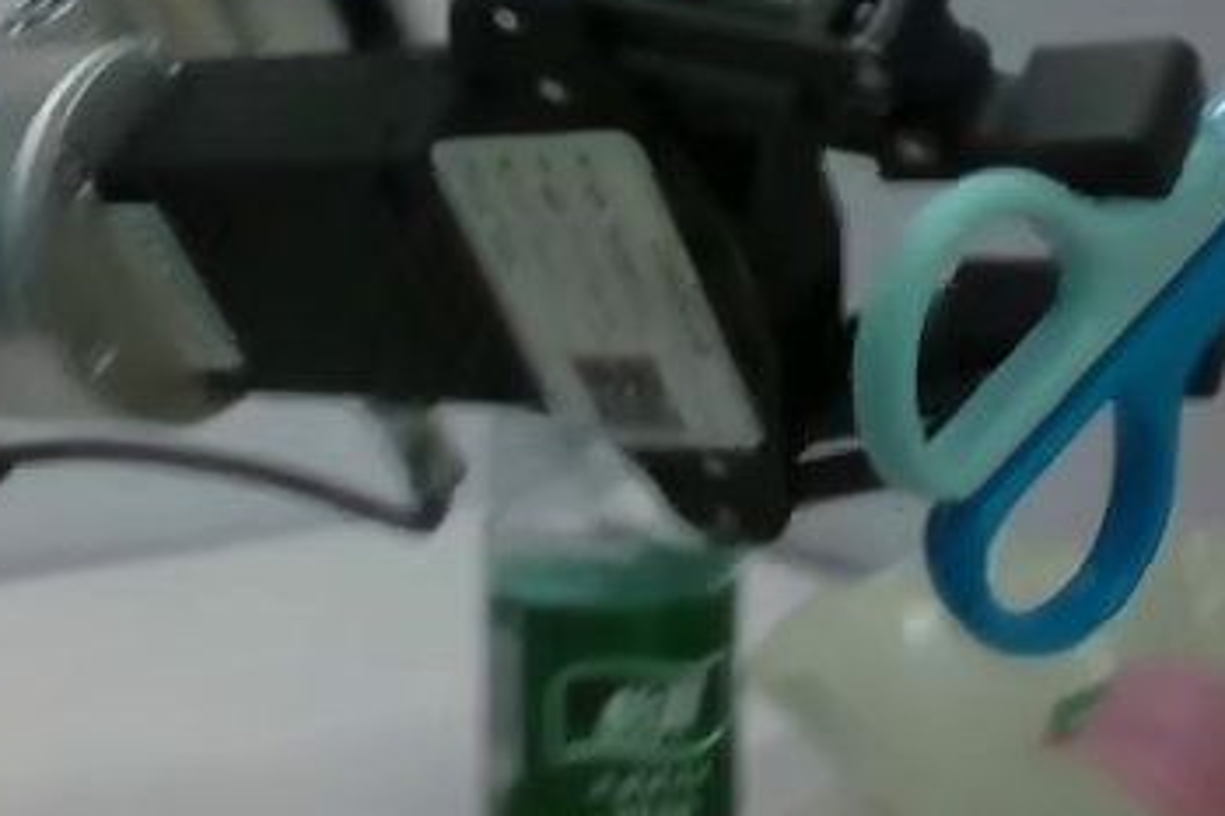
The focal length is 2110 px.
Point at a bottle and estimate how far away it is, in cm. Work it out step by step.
Location: (610, 597)
Edges: (488, 684), (733, 684)
Span in pixels = 733 - 488 = 245 px
Actual span ≈ 5.4 cm
Distance from the camera = focal length * actual span / span in pixels = 2110 * 5.4 / 245 = 46.5 cm
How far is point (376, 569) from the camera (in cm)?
83.8
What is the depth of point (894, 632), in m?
0.563
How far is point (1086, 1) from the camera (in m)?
0.688
